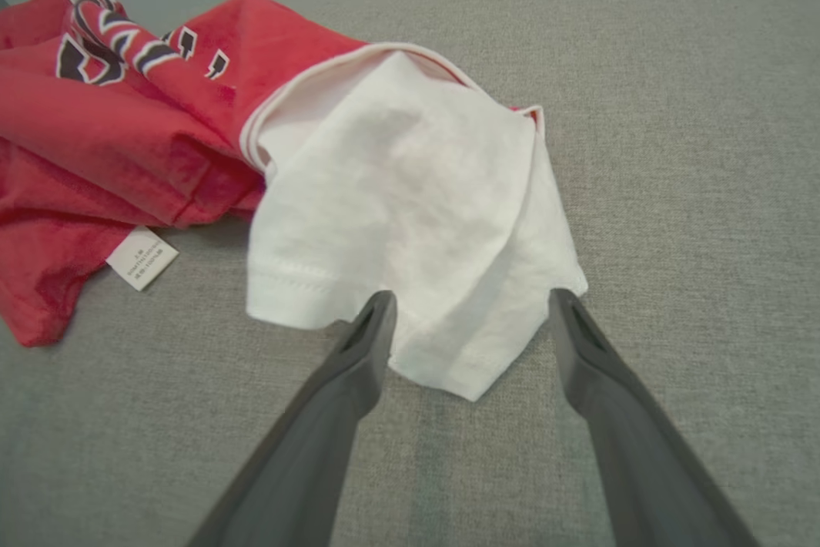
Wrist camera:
Would the label go between two walls 5.9 centimeters apart?
Yep
What's the distance to the white sleeve from the camera position? In centimetres, please.
12.1 centimeters
Find the distance between the label and the camera. In centimetres, please.
18.8 centimeters
